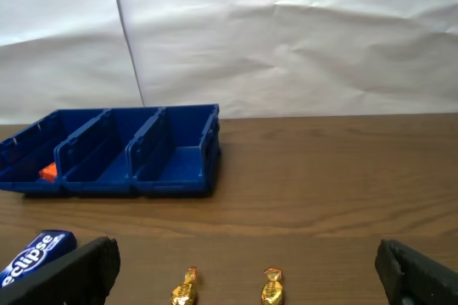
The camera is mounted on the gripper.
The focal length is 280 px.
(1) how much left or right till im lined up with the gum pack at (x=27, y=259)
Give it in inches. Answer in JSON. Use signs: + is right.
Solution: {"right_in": -8.9}
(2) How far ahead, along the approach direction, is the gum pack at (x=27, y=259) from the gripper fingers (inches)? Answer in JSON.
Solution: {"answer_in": 4.6}
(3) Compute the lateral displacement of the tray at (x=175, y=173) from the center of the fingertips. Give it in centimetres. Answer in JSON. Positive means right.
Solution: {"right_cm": -12.3}
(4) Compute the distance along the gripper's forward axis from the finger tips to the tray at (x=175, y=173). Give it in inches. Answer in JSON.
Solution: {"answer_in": 11.6}
